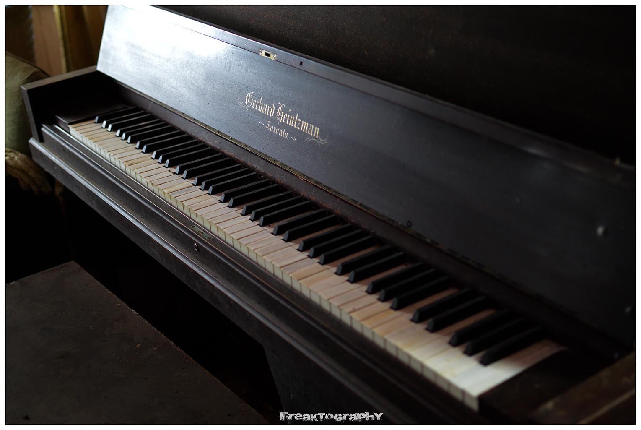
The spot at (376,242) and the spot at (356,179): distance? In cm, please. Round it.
11 cm.
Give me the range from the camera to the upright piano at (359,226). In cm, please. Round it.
172 cm.
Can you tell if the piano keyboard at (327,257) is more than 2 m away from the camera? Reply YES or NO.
NO.
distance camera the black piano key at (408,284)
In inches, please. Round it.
61 in.
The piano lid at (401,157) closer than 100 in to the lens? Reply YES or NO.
YES.
